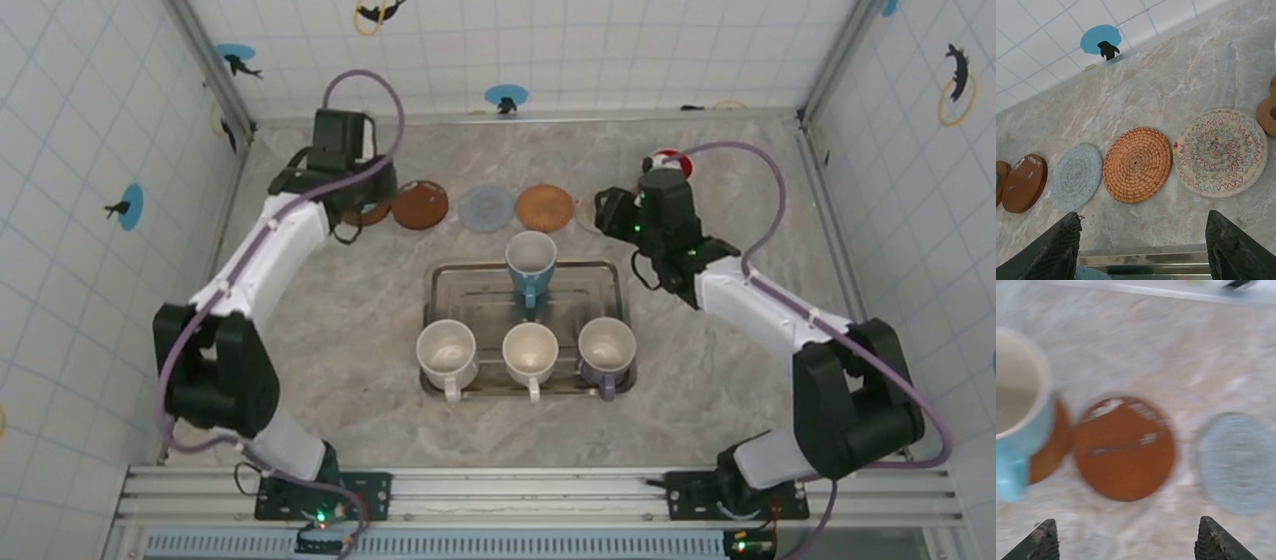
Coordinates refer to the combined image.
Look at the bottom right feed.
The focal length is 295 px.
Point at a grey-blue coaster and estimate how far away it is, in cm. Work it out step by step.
Position in the image: (1243, 463)
Edge pixels: (1237, 413), (1245, 513)
Size in the image = √((1245 − 1237)² + (513 − 413)²) = 100 px
Physical size ≈ 10.9 cm
Distance = focal length × physical size ÷ size in the image = 295 × 10.9 ÷ 100 = 32.2 cm
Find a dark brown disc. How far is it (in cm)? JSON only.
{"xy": [1124, 447], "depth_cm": 29.8}
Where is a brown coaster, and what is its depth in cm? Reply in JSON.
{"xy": [1053, 450], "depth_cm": 28.8}
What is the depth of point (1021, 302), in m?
0.353
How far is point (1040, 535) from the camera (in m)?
0.080
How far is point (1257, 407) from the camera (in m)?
0.345
